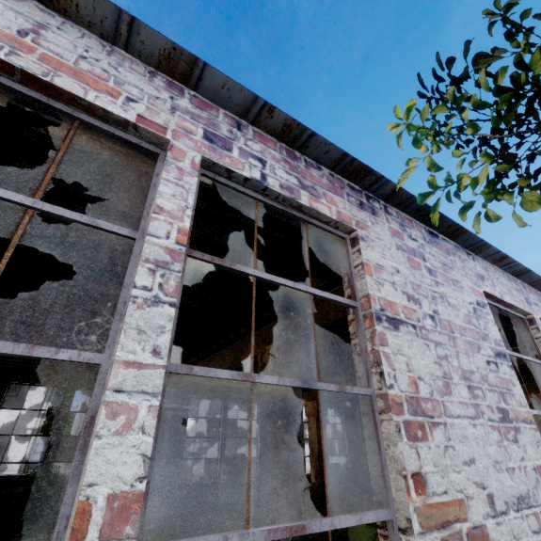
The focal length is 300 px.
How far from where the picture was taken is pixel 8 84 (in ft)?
6.08

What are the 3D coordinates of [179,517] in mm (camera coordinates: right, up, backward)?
(-1046, -2834, -3459)

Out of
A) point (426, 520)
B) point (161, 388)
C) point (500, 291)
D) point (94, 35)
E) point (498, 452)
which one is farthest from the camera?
point (500, 291)

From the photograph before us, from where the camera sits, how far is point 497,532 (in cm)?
236

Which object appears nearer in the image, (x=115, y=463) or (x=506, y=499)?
(x=115, y=463)

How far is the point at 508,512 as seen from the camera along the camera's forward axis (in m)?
2.54

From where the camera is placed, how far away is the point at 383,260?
3191 mm

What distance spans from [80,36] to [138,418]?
103 inches

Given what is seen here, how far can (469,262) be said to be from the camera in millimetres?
4557

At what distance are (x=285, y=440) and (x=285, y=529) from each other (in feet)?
11.8

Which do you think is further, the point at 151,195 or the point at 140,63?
the point at 140,63

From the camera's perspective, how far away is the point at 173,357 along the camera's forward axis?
29.6ft

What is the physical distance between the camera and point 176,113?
2.39 meters

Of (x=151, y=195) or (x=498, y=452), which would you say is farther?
(x=498, y=452)

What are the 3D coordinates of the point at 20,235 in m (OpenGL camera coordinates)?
(-3.29, 0.46, -3.96)

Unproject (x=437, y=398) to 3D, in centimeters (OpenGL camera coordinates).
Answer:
(148, -113, -267)

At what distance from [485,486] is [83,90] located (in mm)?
4298

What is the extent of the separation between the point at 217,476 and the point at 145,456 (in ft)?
45.3

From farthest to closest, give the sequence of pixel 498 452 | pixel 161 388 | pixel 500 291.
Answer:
1. pixel 500 291
2. pixel 498 452
3. pixel 161 388

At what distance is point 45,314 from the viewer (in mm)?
5986

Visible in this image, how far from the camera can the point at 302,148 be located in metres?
3.14

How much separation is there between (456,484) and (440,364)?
0.98 m

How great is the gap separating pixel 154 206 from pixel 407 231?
10.3ft
